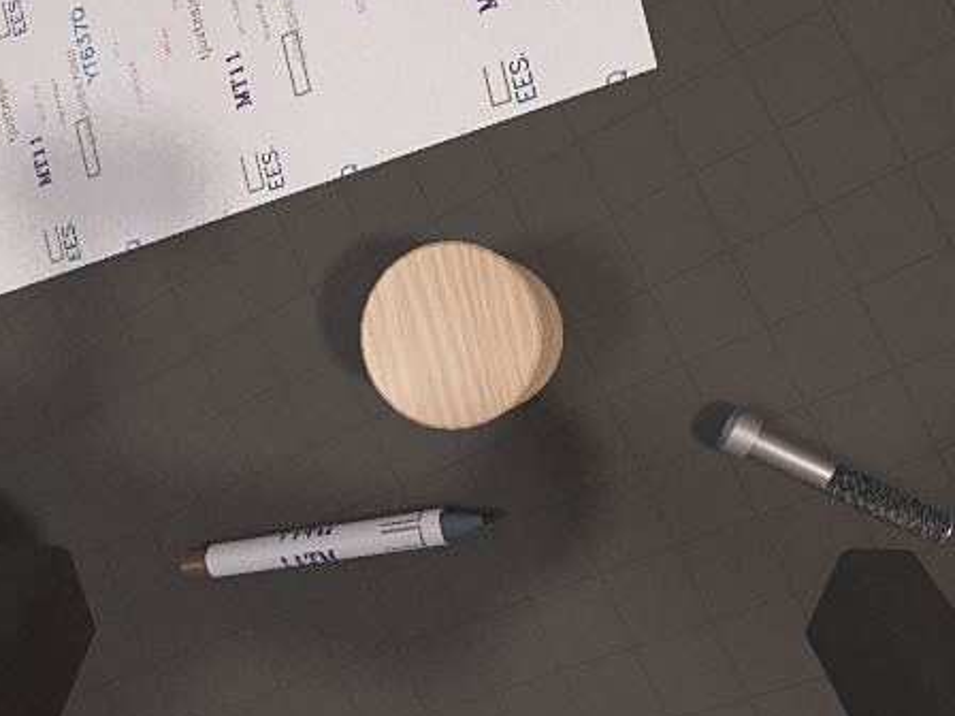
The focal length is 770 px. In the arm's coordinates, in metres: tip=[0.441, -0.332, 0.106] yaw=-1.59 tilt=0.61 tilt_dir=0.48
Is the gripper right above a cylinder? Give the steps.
Cylinder: at (459, 335)
Spot straight below the gripper: (549, 468)
Error right in the picture: about -0.016 m
Error up in the picture: about 0.037 m
Picture right, in the arm's axes = (cos(yaw), sin(yaw)) = (cos(-1.59), sin(-1.59)) = (-0.019, -1.000)
Picture up, in the arm's axes = (-sin(yaw), cos(yaw)) = (1.000, -0.019)
Move = error right * picture right + error up * picture up = -0.016 * (-0.019, -1.000) + 0.037 * (1.000, -0.019) = (0.037, 0.015) m
Target = tip + move = (0.441, -0.332) + (0.037, 0.015) = (0.478, -0.317) m
Distance to move = sqrt(0.037^2 + 0.015^2) = 0.040 m
Lined up (within 0.02 m)? 0.040 >= 0.02, so no
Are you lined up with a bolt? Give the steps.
Bolt: at (830, 476)
Spot straight below the gripper: (549, 468)
Error right in the picture: about 0.067 m
Error up in the picture: about 0.004 m
Picture right, in the arm's axes = (cos(yaw), sin(yaw)) = (cos(-1.59), sin(-1.59)) = (-0.019, -1.000)
Picture up, in the arm's axes = (-sin(yaw), cos(yaw)) = (1.000, -0.019)
Move = error right * picture right + error up * picture up = 0.067 * (-0.019, -1.000) + 0.004 * (1.000, -0.019) = (0.003, -0.067) m
Target = tip + move = (0.441, -0.332) + (0.003, -0.067) = (0.444, -0.399) m
Distance to move = sqrt(0.003^2 + (-0.067)^2) = 0.067 m
Lined up (within 0.02 m)? 0.067 >= 0.02, so no
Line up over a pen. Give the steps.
Pen: at (331, 542)
Spot straight below the gripper: (549, 468)
Error right in the picture: about -0.062 m
Error up in the picture: about -0.024 m
Picture right, in the arm's axes = (cos(yaw), sin(yaw)) = (cos(-1.59), sin(-1.59)) = (-0.019, -1.000)
Picture up, in the arm's axes = (-sin(yaw), cos(yaw)) = (1.000, -0.019)
Move = error right * picture right + error up * picture up = -0.062 * (-0.019, -1.000) + (-0.024) * (1.000, -0.019) = (-0.023, 0.062) m
Target = tip + move = (0.441, -0.332) + (-0.023, 0.062) = (0.418, -0.270) m
Distance to move = sqrt((-0.023)^2 + 0.062^2) = 0.066 m
Lined up before moving (within 0.02 m)? 0.066 >= 0.02, so no
